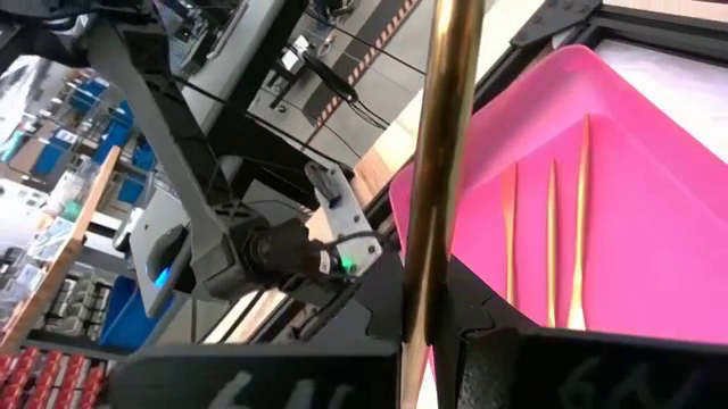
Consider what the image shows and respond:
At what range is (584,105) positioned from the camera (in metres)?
0.292

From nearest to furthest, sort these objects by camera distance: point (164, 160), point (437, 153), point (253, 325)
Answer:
1. point (437, 153)
2. point (164, 160)
3. point (253, 325)

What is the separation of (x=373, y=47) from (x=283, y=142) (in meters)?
2.053

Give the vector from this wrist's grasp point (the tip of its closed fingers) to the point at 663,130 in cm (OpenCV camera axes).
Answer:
(16.0, -6.3, 10.1)

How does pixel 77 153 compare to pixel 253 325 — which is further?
pixel 77 153

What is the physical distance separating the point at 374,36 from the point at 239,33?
1.956 meters

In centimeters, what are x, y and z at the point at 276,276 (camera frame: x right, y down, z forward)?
(-8.6, 6.6, 34.7)

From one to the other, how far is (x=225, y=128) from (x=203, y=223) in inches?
16.09

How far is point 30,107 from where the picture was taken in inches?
163.44

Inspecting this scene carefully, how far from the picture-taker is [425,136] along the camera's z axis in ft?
0.225

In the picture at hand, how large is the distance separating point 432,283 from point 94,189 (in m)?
2.467

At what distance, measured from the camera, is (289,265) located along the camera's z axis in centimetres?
34.7

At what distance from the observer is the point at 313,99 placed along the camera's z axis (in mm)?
2695

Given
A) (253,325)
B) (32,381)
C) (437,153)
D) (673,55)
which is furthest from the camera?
(32,381)

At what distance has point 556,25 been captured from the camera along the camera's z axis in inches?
13.22

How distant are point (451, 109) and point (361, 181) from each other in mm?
419

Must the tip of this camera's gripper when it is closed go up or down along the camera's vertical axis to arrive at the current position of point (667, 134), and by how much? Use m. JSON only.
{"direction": "up", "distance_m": 0.060}

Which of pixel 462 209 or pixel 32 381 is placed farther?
pixel 32 381

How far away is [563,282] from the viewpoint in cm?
25.7

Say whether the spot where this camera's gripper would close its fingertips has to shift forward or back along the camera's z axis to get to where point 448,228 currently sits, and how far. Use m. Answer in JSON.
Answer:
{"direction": "back", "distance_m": 0.035}

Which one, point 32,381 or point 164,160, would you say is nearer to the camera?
point 164,160

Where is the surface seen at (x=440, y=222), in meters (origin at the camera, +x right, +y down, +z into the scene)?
(0.014, 0.003, 0.073)

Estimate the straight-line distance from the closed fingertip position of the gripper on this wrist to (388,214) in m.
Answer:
0.300

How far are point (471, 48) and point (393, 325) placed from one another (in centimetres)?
5.0

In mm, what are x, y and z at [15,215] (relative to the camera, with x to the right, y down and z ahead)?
(-2927, 72, 3019)

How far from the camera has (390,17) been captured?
255.5 centimetres

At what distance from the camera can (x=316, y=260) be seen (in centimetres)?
38.0
